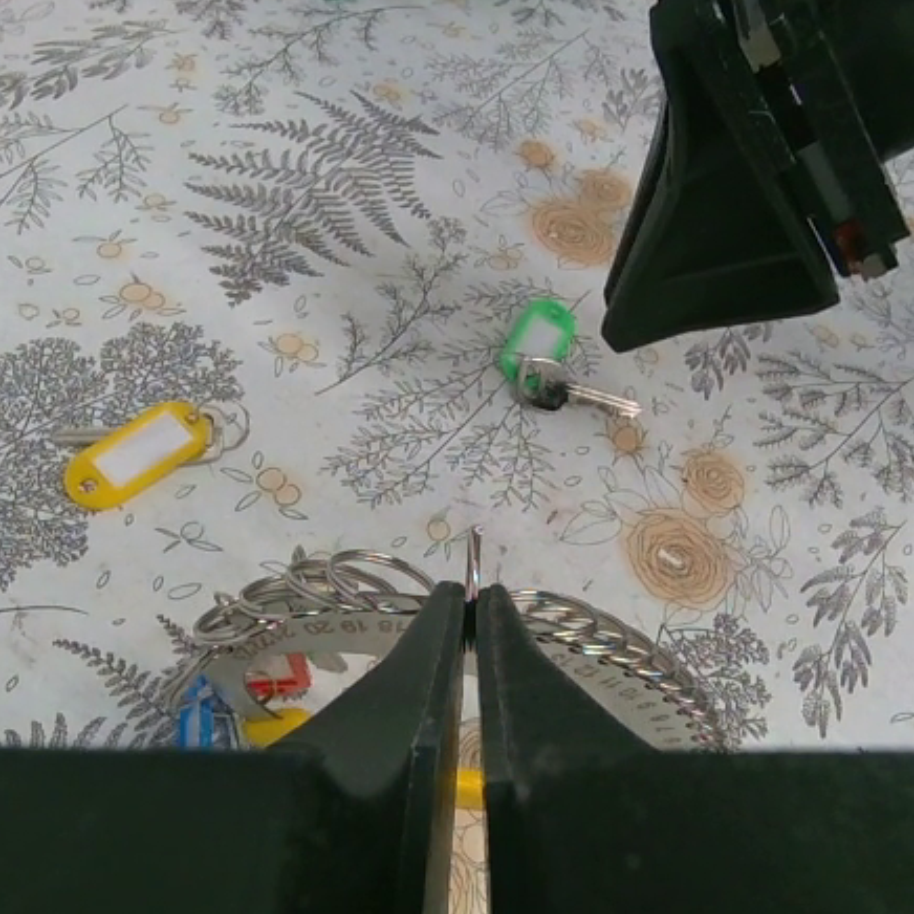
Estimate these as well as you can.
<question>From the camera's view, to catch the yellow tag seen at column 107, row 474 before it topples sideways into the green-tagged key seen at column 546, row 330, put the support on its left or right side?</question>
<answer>right</answer>
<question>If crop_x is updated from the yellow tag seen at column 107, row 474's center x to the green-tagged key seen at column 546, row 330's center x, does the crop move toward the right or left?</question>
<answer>right</answer>
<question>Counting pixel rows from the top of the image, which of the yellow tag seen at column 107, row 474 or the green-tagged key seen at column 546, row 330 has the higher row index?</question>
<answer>the yellow tag</answer>
